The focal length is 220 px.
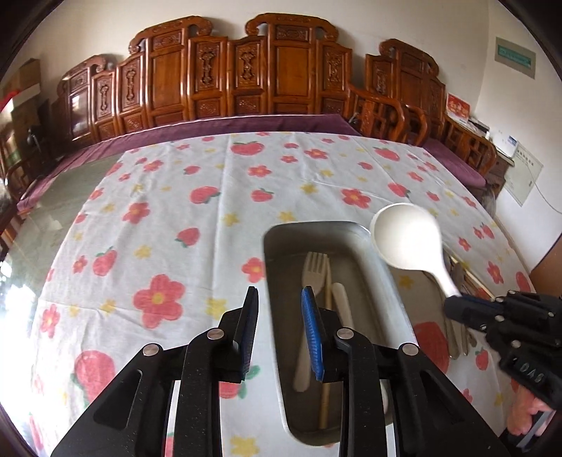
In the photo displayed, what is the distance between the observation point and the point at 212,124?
35.94 inches

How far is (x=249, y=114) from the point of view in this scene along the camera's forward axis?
1.047 m

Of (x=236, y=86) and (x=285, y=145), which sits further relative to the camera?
(x=236, y=86)

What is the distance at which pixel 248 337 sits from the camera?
0.281 feet

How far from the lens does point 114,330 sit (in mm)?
181

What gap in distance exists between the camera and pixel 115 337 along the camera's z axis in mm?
176

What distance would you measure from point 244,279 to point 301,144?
15.64 inches

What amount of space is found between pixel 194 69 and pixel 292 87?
0.563 metres

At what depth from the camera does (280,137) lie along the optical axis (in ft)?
1.732

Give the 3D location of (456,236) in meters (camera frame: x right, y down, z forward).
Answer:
(0.342, -0.006, 0.319)

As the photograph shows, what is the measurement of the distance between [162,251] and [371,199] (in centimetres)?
35.5

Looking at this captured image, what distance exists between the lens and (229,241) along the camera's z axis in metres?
0.283

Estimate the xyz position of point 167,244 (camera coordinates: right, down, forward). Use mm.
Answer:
(-159, 8, 273)

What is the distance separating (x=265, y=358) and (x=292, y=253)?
12.4 cm

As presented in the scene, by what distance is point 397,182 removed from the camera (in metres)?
0.421

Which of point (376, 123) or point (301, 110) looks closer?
point (376, 123)

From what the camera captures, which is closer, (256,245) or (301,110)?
(256,245)

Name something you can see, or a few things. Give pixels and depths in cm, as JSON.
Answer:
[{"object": "cream fork", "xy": [311, 278], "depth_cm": 24.1}, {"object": "spoon", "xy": [407, 237], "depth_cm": 14.7}, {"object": "grey metal tray", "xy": [378, 271], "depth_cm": 21.4}, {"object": "wooden chopstick", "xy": [327, 299], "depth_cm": 22.7}]
